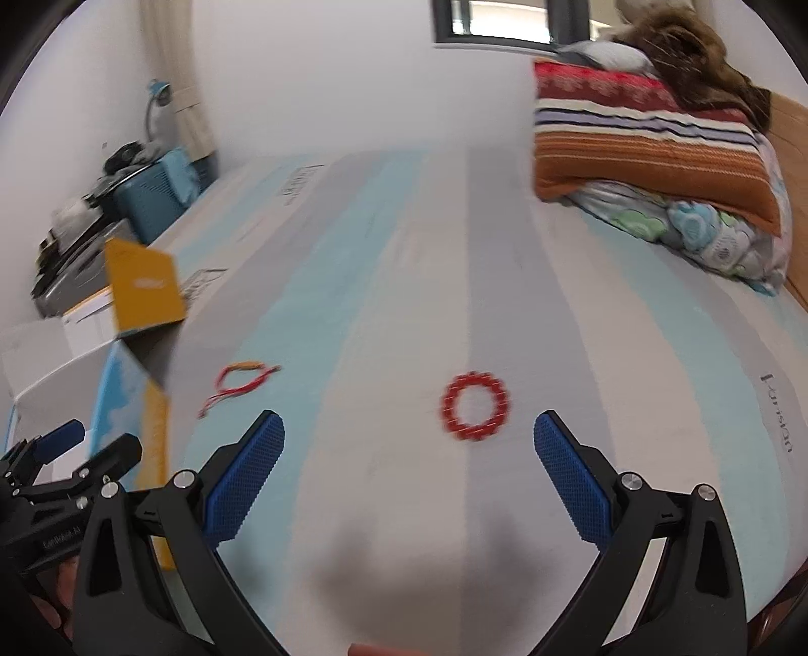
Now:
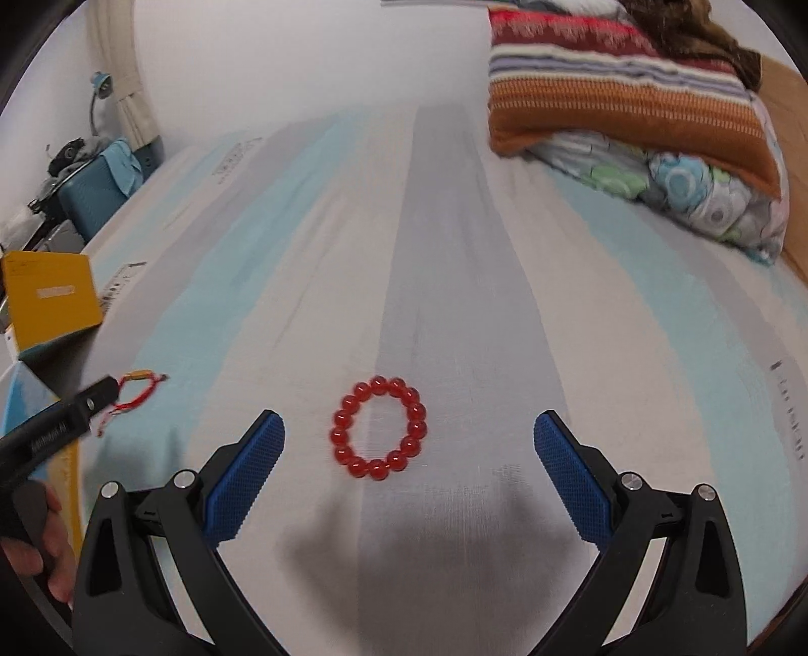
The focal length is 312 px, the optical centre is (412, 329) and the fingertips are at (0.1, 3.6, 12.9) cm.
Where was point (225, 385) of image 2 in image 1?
[344, 376]
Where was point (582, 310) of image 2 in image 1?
[612, 331]
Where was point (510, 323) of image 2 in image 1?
[560, 338]
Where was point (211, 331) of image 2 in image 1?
[319, 333]
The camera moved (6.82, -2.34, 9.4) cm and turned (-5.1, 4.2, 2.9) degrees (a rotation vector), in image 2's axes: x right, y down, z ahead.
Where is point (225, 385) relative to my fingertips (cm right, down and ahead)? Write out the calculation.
Same point in image 1: (344, 376)
Lens distortion: too large to triangulate
Estimated depth ≈ 23.7 cm
Right of the camera ≈ -16.6 cm
Down from the camera ≈ 5.0 cm
From the fingertips = (right, down, depth) - fingertips = (-16.6, 5.0, 23.7) - (0.1, 3.6, 12.9) = (-16.7, 1.4, 10.8) cm
Between the fingers? no
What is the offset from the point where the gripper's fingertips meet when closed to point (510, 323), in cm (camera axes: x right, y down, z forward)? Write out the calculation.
Same point in image 1: (560, 338)
Lens distortion: too large to triangulate
Estimated depth ≈ 27.3 cm
Right of the camera ≈ 8.8 cm
Down from the camera ≈ -0.5 cm
From the fingertips = (right, down, depth) - fingertips = (8.8, -0.5, 27.3) - (0.1, 3.6, 12.9) = (8.7, -4.1, 14.4) cm
Between the fingers? no
